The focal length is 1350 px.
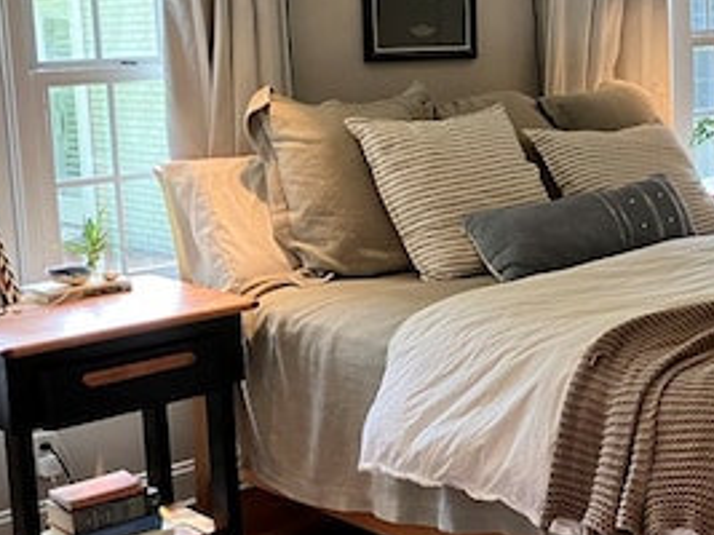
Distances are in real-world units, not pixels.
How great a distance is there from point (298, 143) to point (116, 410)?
0.89 m

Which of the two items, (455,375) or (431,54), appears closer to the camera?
(455,375)

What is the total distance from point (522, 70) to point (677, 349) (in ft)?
7.23

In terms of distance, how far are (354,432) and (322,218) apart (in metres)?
0.65

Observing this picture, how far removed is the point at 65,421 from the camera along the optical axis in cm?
309

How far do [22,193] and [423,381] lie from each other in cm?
135

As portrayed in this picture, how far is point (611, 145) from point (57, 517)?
182 cm

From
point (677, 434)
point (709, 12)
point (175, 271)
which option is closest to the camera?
point (677, 434)

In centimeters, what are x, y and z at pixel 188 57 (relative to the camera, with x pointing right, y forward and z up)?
(-46, 375, 58)

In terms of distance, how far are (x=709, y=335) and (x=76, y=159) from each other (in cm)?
193

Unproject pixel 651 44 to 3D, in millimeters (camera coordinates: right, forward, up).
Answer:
(1064, 4789, 808)

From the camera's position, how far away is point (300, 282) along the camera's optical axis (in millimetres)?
3561

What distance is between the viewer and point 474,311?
2.95 metres

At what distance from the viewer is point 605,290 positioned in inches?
119

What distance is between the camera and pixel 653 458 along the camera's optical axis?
2.39m

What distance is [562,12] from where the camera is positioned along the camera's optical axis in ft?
14.8

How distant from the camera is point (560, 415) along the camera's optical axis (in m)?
2.55

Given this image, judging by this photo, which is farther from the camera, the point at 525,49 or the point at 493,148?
the point at 525,49

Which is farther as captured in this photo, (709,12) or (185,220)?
(709,12)

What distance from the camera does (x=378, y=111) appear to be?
379 centimetres

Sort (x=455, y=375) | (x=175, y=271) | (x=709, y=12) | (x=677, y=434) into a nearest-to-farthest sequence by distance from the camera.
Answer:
(x=677, y=434) < (x=455, y=375) < (x=175, y=271) < (x=709, y=12)

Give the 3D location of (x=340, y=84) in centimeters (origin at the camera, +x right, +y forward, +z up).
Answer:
(-5, 414, 56)

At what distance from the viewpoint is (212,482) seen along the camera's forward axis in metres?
3.46
